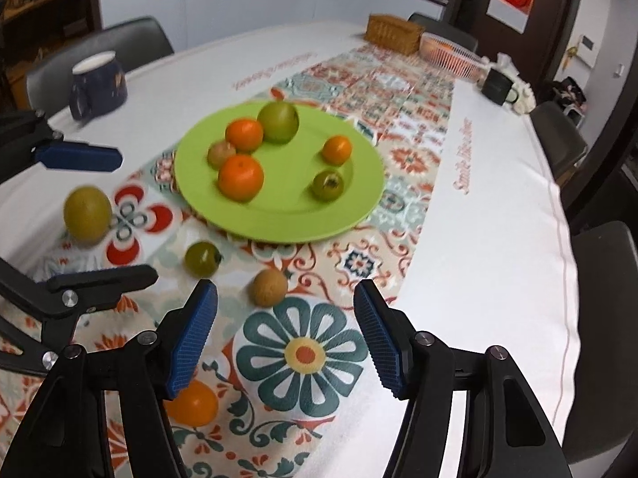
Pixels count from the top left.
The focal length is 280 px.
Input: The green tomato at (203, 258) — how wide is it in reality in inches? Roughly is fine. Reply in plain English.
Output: For the green tomato at (203, 258), the width is 1in.
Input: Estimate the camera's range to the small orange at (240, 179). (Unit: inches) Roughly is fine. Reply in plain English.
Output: The scene depth at the small orange at (240, 179) is 9in.
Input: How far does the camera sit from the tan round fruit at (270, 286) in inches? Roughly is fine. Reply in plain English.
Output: The range from the camera to the tan round fruit at (270, 286) is 7in.
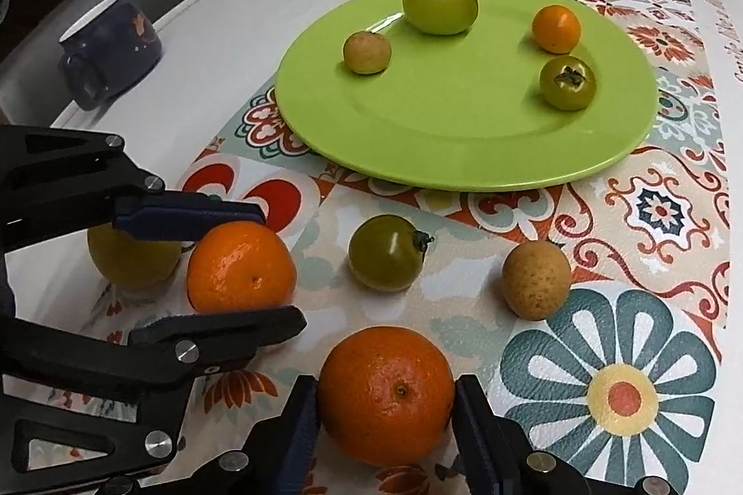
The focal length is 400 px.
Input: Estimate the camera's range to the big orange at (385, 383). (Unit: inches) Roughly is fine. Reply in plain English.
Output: The scene depth at the big orange at (385, 383) is 4in.
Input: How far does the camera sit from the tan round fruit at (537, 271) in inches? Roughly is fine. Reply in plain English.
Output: The range from the camera to the tan round fruit at (537, 271) is 5in.
